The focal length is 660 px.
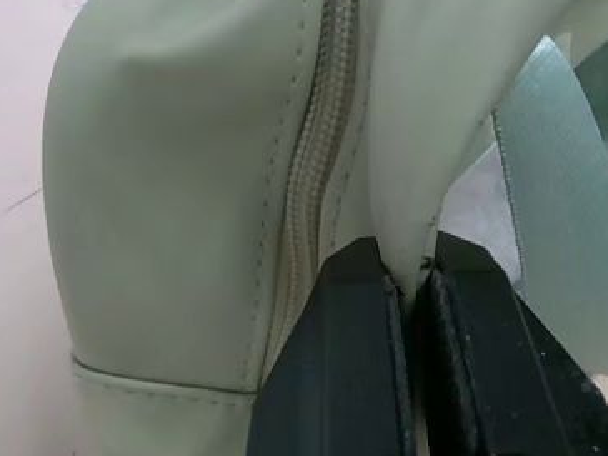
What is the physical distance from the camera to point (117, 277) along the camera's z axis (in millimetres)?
120

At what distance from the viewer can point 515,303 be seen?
0.07m

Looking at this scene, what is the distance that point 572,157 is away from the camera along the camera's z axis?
0.11m

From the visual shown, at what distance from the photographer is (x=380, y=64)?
0.09 metres

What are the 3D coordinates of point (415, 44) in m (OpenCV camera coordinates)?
(0.015, -0.025, 0.087)

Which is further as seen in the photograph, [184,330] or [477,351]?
[184,330]

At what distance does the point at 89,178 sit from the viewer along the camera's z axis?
0.370ft

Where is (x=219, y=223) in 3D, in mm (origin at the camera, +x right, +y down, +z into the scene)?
(-14, -1, 113)

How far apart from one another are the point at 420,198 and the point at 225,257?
42 mm

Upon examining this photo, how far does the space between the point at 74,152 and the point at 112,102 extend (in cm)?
1.2

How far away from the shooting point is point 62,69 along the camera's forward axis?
4.36 inches

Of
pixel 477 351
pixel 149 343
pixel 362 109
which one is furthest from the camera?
pixel 149 343

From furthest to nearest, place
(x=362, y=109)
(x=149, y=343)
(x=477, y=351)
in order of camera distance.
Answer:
(x=149, y=343), (x=362, y=109), (x=477, y=351)

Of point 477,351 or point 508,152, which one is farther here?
point 508,152

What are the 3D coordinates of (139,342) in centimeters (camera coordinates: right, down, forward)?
(-3.0, 2.1, 12.5)

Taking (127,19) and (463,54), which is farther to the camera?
(127,19)

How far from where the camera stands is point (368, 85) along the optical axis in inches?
3.75

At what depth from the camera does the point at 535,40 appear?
84 mm

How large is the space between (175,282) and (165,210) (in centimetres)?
1.4

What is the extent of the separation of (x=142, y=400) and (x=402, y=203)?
0.07m

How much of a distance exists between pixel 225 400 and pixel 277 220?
0.04 meters

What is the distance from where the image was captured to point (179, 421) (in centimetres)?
13.0
